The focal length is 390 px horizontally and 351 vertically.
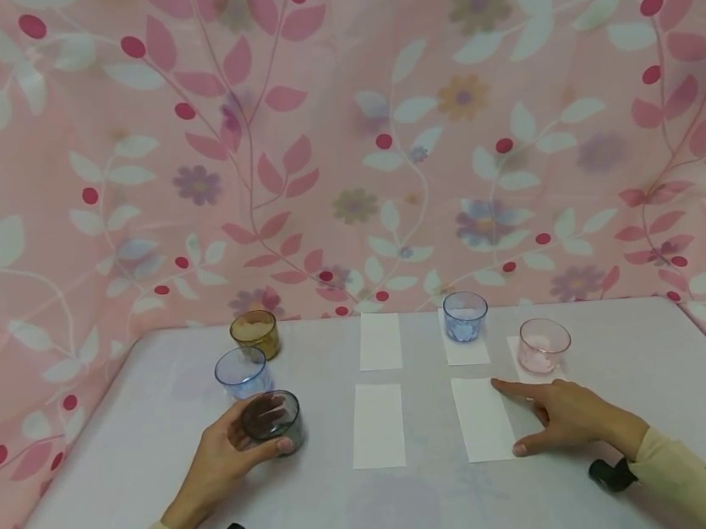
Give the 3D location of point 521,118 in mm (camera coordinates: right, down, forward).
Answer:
(230, -221, 513)

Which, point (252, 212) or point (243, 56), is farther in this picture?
point (252, 212)

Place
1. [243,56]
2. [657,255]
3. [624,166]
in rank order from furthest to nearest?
[657,255], [624,166], [243,56]

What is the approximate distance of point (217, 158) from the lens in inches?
22.46

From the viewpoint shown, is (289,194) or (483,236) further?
(483,236)

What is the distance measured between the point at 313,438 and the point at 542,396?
326 millimetres

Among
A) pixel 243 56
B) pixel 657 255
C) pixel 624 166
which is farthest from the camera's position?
pixel 657 255

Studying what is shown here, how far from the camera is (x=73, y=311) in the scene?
22.20 inches

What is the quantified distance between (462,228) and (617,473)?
0.40 metres

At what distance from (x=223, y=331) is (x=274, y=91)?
1.598 feet

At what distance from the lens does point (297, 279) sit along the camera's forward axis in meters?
0.72

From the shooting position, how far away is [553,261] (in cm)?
66.0

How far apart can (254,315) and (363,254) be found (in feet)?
0.75

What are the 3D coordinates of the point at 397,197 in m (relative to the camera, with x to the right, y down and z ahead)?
(0.070, -0.116, 0.609)

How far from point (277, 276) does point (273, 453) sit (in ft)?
1.05

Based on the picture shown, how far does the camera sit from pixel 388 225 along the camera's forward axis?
0.64m

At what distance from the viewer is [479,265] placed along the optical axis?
675mm

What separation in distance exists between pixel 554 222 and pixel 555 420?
326 millimetres

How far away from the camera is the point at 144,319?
758 mm

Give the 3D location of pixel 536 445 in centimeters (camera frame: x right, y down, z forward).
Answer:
(23.9, 26.0, 50.2)

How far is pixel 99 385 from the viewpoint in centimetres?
66.9

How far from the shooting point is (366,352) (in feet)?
2.23

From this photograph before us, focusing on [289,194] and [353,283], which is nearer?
[289,194]
